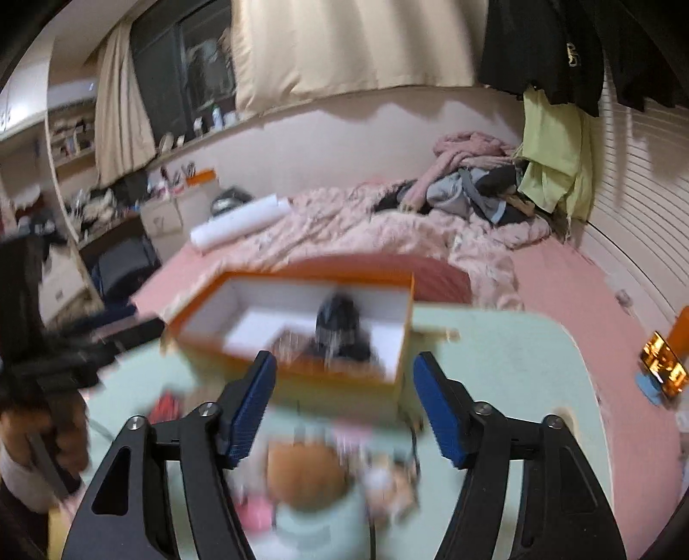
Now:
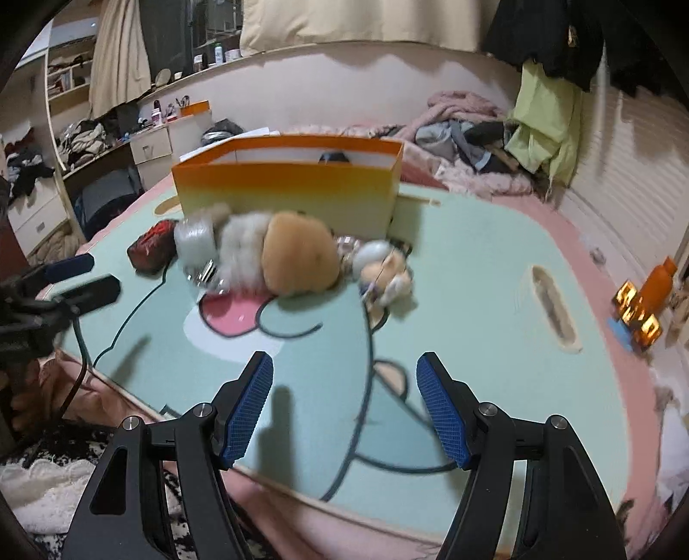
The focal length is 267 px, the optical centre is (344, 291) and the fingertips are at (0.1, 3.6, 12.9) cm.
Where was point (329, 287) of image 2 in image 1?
[335, 498]
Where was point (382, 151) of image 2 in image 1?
[392, 284]
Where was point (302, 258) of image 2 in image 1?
[305, 489]
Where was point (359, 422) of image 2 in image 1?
out of view
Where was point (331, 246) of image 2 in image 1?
[334, 466]
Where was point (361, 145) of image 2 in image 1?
[368, 278]
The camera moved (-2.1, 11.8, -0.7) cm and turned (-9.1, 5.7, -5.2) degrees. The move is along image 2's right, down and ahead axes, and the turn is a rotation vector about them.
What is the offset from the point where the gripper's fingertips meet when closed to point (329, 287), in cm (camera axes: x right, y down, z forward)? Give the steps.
Same point in image 1: (335, 498)
Lens distortion: too large to triangulate
Depth ≈ 18.7 cm
Right of the camera = (x − centre x) × depth ÷ focal length = (329 − 344) × 18.7 ÷ 267 = -1.1 cm
Down from the camera = (y − centre y) × depth ÷ focal length = (287 − 291) × 18.7 ÷ 267 = -0.3 cm
From the fingertips = (right, down, depth) − fingertips = (-1.1, -0.3, 18.7) − (0.1, 3.6, 12.9) = (-1.2, -3.9, 5.8) cm
Is that point where the fingertips would close? no
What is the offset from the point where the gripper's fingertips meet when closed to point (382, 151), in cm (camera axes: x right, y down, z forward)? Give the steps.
Same point in image 1: (392, 284)
Lens distortion: too large to triangulate
Depth ≈ 28.7 cm
Right of the camera ≈ 4.5 cm
Down from the camera ≈ -16.8 cm
From the fingertips = (right, down, depth) − fingertips = (4.5, -16.8, 28.7) − (0.1, 3.6, 12.9) = (4.4, -20.4, 15.8) cm
Is that point where the fingertips would close? no
